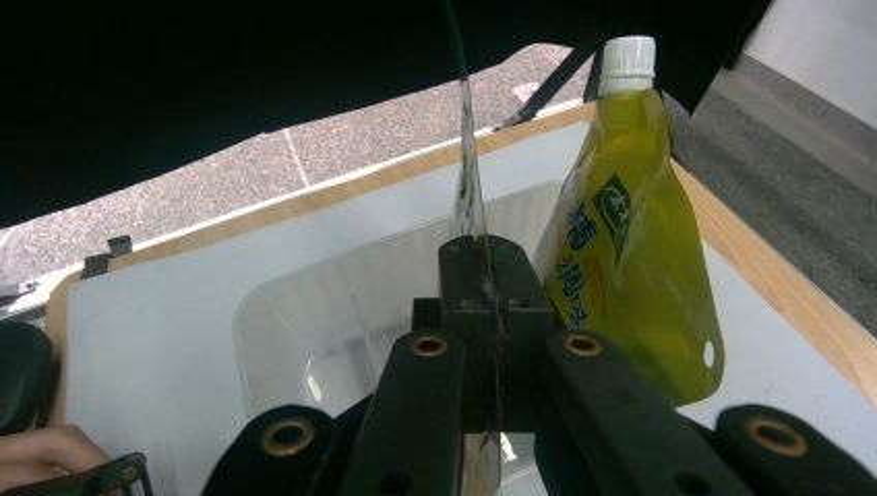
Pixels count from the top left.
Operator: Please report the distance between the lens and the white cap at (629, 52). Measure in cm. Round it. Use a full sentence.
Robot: The white cap at (629, 52) appears at a camera distance of 18 centimeters.
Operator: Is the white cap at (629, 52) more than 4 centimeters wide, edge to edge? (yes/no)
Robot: No
